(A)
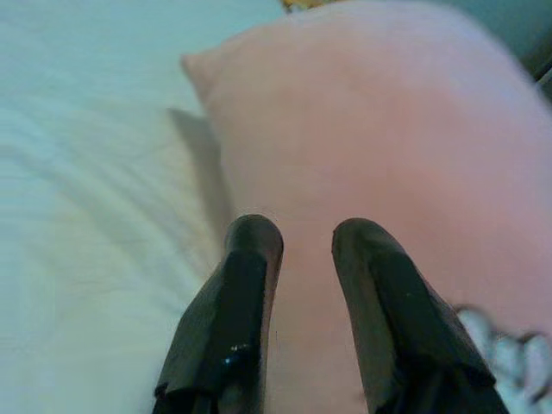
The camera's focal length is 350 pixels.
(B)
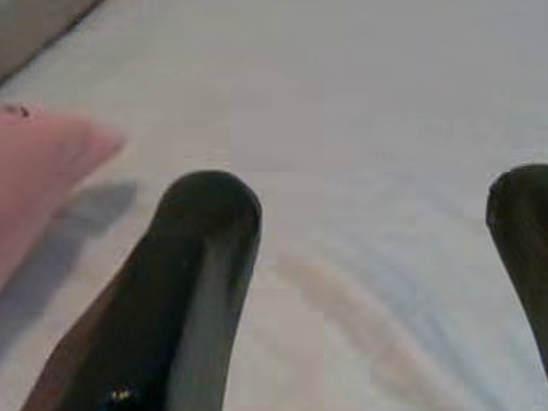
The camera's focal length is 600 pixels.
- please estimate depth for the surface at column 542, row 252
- 8.6 centimetres
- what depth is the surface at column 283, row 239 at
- 42.5 centimetres
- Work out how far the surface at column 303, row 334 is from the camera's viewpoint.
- 35.3 centimetres
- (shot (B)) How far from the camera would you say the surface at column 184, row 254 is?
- 7.6 centimetres
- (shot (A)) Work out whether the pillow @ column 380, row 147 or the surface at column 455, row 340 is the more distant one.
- The pillow @ column 380, row 147
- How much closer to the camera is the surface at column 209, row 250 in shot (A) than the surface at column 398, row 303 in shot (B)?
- 9.0 centimetres
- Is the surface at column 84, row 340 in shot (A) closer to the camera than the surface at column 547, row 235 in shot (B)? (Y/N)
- N
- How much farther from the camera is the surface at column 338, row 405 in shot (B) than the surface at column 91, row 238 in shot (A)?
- 7.7 centimetres
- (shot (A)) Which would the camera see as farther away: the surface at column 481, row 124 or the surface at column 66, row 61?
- The surface at column 66, row 61
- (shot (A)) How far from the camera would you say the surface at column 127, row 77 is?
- 38.0 centimetres
